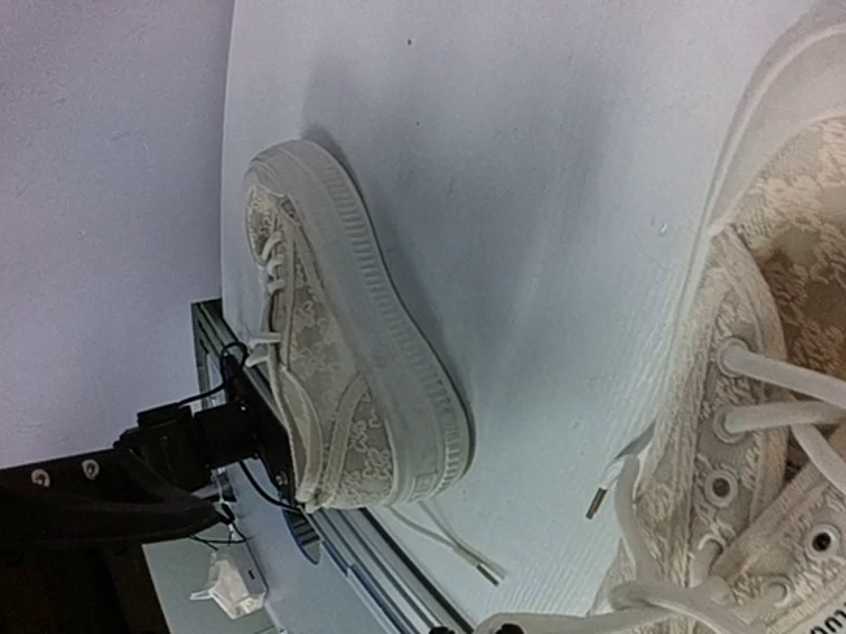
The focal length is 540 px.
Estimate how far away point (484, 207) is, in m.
0.234
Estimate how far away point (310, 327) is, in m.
0.266
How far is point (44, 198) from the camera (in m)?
0.410
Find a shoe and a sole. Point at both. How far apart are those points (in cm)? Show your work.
Shoe: pixel (369, 404), depth ≈ 25.8 cm
Sole: pixel (417, 400), depth ≈ 26.7 cm
Difference in the image plane ≈ 2.3 cm
Depth difference = 26.7 - 25.8 = 0.9 cm
Straight-line distance = √(difference in the image plane² + depth difference²) = √(2.3² + 0.9²) = 2.5 cm
